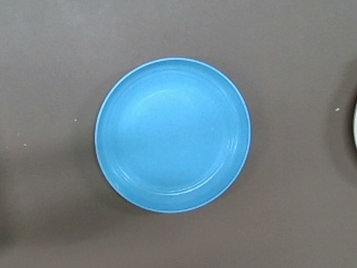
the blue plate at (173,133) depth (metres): 0.555
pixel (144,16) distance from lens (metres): 0.529
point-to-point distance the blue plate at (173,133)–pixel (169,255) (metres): 0.175
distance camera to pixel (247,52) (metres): 0.564
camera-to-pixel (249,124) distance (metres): 0.551
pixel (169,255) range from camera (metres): 0.590
